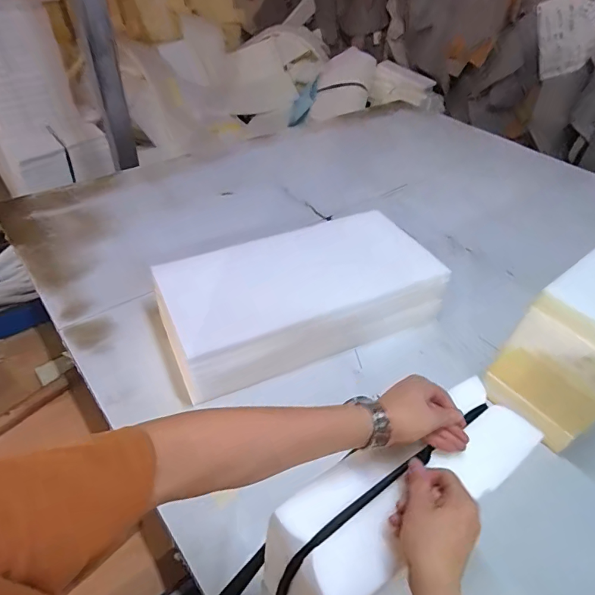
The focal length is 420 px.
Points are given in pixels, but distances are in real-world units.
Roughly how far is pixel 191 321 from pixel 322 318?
344 millimetres

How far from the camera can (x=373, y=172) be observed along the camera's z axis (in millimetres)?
1717

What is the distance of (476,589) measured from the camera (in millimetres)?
981

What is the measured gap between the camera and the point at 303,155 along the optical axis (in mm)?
1722

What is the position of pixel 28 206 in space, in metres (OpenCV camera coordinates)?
(-0.906, -0.307, 1.399)

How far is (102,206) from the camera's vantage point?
1461mm

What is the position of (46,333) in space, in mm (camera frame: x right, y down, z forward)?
(-759, 109, 1255)

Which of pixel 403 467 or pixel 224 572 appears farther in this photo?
pixel 224 572

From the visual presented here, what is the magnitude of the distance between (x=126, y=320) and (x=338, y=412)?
82.1 cm

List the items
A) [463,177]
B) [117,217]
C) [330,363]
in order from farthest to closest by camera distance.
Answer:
[463,177]
[117,217]
[330,363]

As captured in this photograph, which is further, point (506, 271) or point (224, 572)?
point (506, 271)

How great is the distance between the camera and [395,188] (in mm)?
1705

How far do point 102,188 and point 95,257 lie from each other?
1.291 feet

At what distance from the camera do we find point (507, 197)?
6.077 ft

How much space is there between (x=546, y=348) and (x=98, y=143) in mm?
2540

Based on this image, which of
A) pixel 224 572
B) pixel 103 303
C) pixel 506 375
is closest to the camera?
pixel 224 572

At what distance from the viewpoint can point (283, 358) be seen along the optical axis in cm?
97.4

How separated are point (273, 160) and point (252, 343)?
40.93 inches

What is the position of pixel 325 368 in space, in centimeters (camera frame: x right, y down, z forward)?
(7.0, 17.6, 103.1)

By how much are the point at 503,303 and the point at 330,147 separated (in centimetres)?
92.4

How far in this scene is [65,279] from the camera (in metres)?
1.223

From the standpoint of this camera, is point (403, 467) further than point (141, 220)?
No

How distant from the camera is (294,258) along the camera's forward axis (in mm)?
1138
